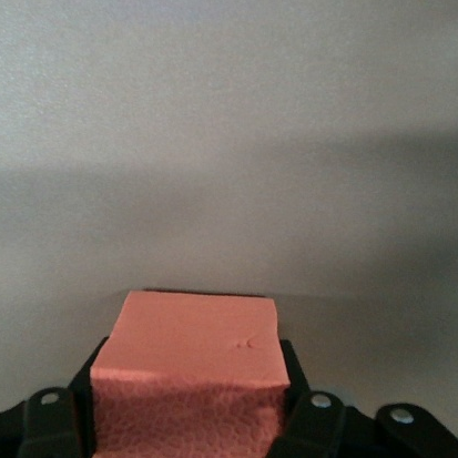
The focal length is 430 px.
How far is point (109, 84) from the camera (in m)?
0.17
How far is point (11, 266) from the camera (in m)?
0.18
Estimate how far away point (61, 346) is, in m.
0.19
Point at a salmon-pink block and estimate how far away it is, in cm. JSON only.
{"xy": [191, 378], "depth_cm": 12.2}
